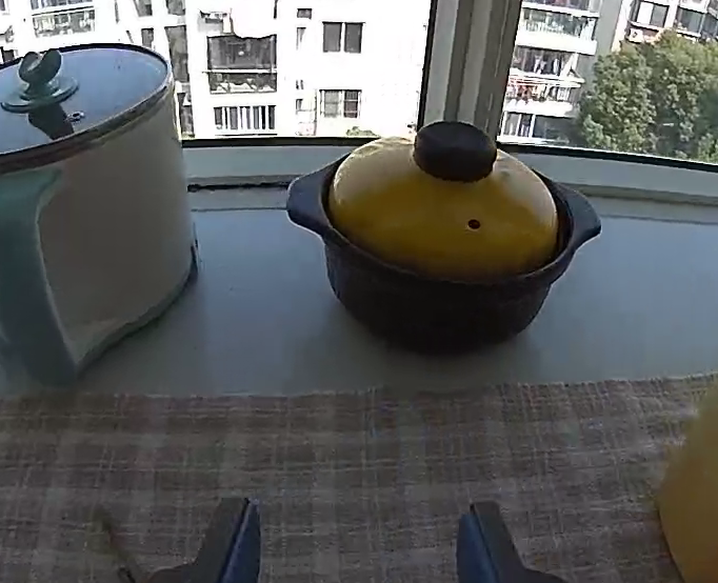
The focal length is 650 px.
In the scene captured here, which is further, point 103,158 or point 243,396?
point 243,396

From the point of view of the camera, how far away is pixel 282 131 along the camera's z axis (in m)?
0.556

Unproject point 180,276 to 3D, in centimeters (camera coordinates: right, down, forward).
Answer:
(-11.8, -1.1, 42.0)

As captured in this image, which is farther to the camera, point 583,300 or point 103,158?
point 583,300

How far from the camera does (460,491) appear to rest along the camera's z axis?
33.1 centimetres

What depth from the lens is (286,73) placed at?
0.520 m

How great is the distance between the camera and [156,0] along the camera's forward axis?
0.464 metres

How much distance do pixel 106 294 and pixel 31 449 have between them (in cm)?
10.2

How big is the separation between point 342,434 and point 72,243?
0.182 metres

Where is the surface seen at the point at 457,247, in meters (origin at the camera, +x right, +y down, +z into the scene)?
(0.054, -0.024, 0.355)

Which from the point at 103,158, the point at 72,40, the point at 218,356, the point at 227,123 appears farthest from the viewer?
the point at 227,123

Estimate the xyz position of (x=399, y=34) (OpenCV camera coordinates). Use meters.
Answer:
(0.033, -0.212, 0.504)

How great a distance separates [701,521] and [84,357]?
1.158 feet

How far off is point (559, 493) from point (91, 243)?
0.292m

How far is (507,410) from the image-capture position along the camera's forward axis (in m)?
0.374

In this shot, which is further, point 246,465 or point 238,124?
point 238,124

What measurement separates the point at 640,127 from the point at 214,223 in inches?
15.97

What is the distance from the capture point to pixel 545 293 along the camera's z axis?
1.275 feet

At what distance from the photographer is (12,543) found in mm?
284

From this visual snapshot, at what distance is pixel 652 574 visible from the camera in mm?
294

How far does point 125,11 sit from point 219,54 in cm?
8.7

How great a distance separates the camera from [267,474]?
0.333m

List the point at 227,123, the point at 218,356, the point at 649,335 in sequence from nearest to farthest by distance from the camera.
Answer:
the point at 218,356
the point at 649,335
the point at 227,123
